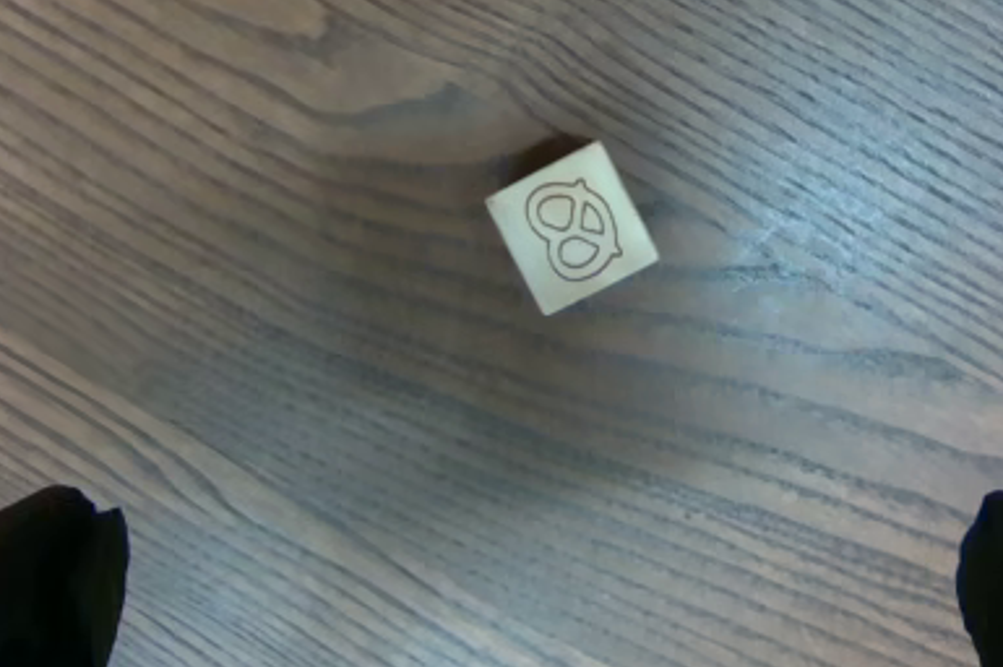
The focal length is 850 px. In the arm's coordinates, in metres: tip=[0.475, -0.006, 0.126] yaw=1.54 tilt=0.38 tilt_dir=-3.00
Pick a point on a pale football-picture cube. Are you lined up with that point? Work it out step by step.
Pale football-picture cube: at (569, 222)
Going straight down, the gripper lands at: (542, 328)
Error right in the picture ≈ 0.007 m
Error up in the picture ≈ 0.029 m
Picture right, in the arm's axes = (cos(yaw), sin(yaw)) = (cos(1.54), sin(1.54)) = (0.031, 1.000)
Picture up, in the arm's axes = (-sin(yaw), cos(yaw)) = (-1.000, 0.031)
Move = error right × picture right + error up × picture up = 0.007 × (0.031, 1.000) + 0.029 × (-1.000, 0.031) = (-0.029, 0.008) m
New position = tip + move = (0.475, -0.006) + (-0.029, 0.008) = (0.446, 0.002) m
Length of the move = √((-0.029)² + 0.008²) = 0.030 m
Lined up (within 0.02 m)? 0.030 ≥ 0.02, so no
